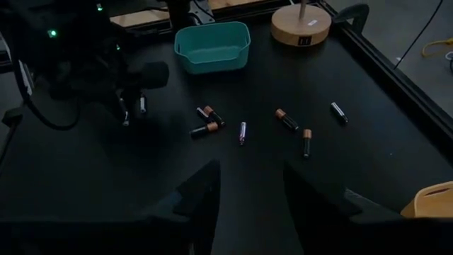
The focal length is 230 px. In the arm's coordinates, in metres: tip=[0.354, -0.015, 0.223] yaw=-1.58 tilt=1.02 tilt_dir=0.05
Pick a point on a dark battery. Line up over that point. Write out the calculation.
Dark battery: pixel (208, 110)
Where the gripper would land: (254, 253)
Gap right in the image ≈ -0.069 m
Gap up in the image ≈ 0.232 m
Image right, in the arm's axes = (cos(yaw), sin(yaw)) = (cos(-1.58), sin(-1.58)) = (-0.009, -1.000)
Image up, in the arm's axes = (-sin(yaw), cos(yaw)) = (1.000, -0.009)
Move = gap right × image right + gap up × image up = -0.069 × (-0.009, -1.000) + 0.232 × (1.000, -0.009) = (0.233, 0.067) m
Goal = tip + move = (0.354, -0.015) + (0.233, 0.067) = (0.587, 0.052) m
Length of the move = √(0.233² + 0.067²) = 0.242 m
Lined up before the move (within 0.02 m)? 0.242 ≥ 0.02, so no
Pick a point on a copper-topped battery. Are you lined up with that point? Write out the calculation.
Copper-topped battery: pixel (288, 121)
Where the gripper would land: (254, 253)
Gap right in the image ≈ 0.071 m
Gap up in the image ≈ 0.201 m
Image right, in the arm's axes = (cos(yaw), sin(yaw)) = (cos(-1.58), sin(-1.58)) = (-0.009, -1.000)
Image up, in the arm's axes = (-sin(yaw), cos(yaw)) = (1.000, -0.009)
Move = gap right × image right + gap up × image up = 0.071 × (-0.009, -1.000) + 0.201 × (1.000, -0.009) = (0.200, -0.073) m
Goal = tip + move = (0.354, -0.015) + (0.200, -0.073) = (0.554, -0.088) m
Length of the move = √(0.200² + (-0.073)²) = 0.213 m
Lined up (within 0.02 m)? 0.213 ≥ 0.02, so no
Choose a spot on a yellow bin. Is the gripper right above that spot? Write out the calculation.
Yellow bin: pixel (432, 204)
Where the gripper would land: (254, 253)
Gap right in the image ≈ 0.233 m
Gap up in the image ≈ 0.050 m
Image right, in the arm's axes = (cos(yaw), sin(yaw)) = (cos(-1.58), sin(-1.58)) = (-0.009, -1.000)
Image up, in the arm's axes = (-sin(yaw), cos(yaw)) = (1.000, -0.009)
Move = gap right × image right + gap up × image up = 0.233 × (-0.009, -1.000) + 0.050 × (1.000, -0.009) = (0.048, -0.233) m
Goal = tip + move = (0.354, -0.015) + (0.048, -0.233) = (0.402, -0.248) m
Length of the move = √(0.048² + (-0.233)²) = 0.238 m
Lined up (within 0.02 m)? 0.238 ≥ 0.02, so no
